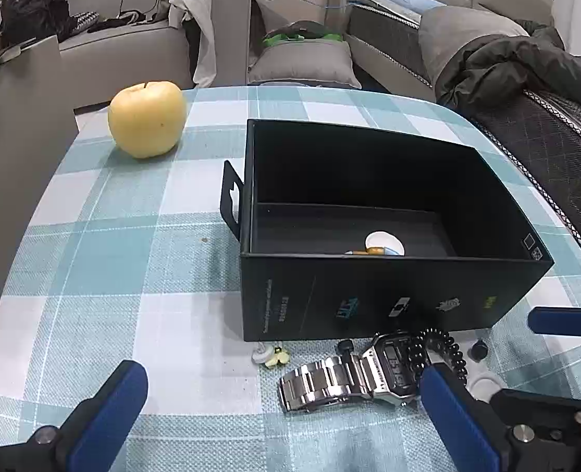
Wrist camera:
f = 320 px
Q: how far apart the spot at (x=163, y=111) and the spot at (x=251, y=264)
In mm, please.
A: 198
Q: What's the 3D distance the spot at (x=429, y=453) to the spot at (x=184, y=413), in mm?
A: 131
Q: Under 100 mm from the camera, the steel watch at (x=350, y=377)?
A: No
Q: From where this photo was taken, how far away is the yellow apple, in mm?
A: 242
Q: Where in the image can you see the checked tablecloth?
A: (x=189, y=469)
